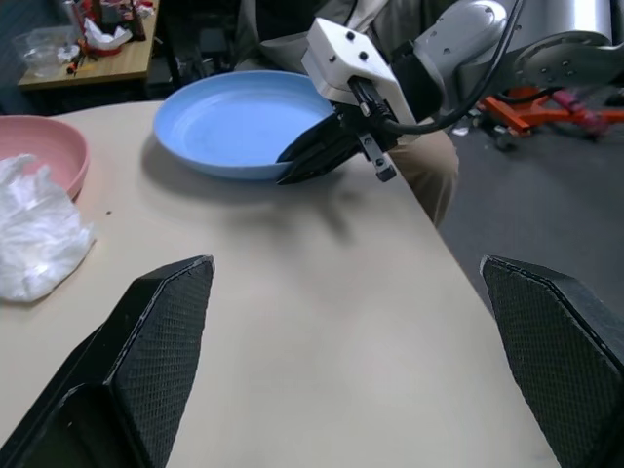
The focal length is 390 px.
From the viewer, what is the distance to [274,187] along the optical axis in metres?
0.34

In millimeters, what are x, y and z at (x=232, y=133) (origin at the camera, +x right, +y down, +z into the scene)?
(-79, -104, 389)

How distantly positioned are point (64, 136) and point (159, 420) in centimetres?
38.0

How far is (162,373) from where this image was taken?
71mm

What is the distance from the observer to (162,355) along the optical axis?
0.07m

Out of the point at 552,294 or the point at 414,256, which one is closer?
the point at 552,294

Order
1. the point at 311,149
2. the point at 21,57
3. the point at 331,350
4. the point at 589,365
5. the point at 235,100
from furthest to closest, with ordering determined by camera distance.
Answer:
1. the point at 21,57
2. the point at 235,100
3. the point at 311,149
4. the point at 331,350
5. the point at 589,365

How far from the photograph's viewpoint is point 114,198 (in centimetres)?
32.6

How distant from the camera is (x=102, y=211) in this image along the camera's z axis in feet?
1.03

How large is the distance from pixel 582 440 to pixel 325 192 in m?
0.28

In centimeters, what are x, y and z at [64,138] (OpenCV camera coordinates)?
(-23.2, -9.2, 36.0)

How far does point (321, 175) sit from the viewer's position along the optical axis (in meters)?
0.34

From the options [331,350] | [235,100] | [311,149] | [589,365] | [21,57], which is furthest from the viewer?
[21,57]

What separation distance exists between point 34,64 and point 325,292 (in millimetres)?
1144

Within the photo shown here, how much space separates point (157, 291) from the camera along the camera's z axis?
73 mm

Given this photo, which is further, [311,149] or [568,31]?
[311,149]

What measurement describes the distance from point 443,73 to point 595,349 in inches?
10.45

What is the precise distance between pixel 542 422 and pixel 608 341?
25mm

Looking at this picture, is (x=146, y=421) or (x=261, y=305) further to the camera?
(x=261, y=305)

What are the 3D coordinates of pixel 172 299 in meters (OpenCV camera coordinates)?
(-0.028, 0.013, 0.077)

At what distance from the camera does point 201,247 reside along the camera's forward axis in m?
0.28

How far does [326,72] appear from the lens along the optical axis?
0.785ft

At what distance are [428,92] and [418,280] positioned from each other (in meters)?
0.14
